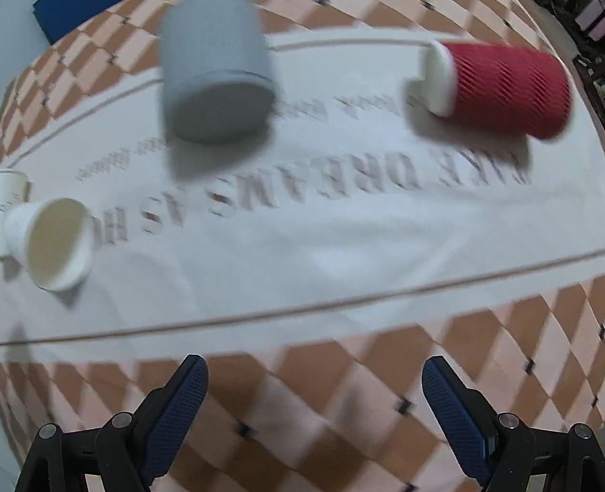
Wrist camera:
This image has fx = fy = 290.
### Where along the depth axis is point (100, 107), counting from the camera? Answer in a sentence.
I'd estimate 0.222 m.

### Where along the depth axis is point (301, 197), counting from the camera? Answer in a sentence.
I'd estimate 0.200 m.

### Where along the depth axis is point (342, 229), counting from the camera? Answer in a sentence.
I'd estimate 0.195 m.

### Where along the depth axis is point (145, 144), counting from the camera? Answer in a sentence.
I'd estimate 0.212 m.

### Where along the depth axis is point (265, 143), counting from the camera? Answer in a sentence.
I'd estimate 0.206 m.

